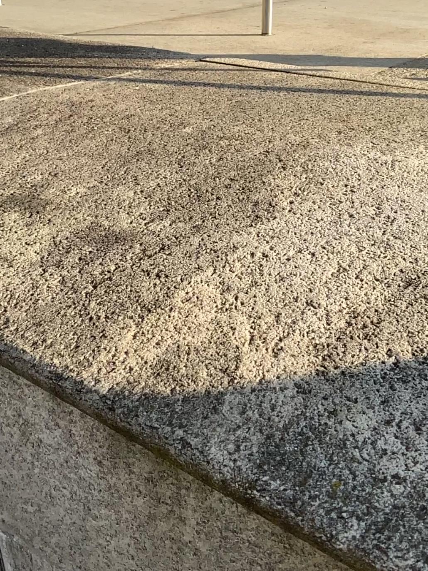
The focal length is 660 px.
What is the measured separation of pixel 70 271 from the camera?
32.1 inches

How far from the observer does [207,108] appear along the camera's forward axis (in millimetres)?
1441

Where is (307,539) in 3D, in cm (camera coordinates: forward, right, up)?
(51, 7, -19)

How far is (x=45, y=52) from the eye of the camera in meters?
2.13

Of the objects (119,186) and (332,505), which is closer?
(332,505)

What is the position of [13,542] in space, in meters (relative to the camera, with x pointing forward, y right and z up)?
(1.23, -0.36, -0.46)

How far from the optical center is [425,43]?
2439 mm

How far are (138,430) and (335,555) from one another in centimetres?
19

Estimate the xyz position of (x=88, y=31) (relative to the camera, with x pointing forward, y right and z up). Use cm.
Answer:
(272, -52, 106)

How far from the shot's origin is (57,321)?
2.37 feet

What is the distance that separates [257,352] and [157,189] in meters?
0.45

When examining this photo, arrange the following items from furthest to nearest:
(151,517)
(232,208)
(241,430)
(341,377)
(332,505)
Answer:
(232,208) > (151,517) > (341,377) > (241,430) > (332,505)

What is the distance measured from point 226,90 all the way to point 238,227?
82cm

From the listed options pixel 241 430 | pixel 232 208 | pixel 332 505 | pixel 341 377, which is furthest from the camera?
pixel 232 208

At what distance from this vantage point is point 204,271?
0.80 m

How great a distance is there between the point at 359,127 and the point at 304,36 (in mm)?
1424

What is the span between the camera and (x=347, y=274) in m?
0.78

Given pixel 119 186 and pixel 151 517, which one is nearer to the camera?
pixel 151 517

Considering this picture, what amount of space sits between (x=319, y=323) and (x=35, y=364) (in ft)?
0.95

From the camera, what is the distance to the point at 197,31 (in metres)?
2.73

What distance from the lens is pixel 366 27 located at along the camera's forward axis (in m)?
2.83

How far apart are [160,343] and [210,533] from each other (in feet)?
0.86

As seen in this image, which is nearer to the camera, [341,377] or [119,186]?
[341,377]
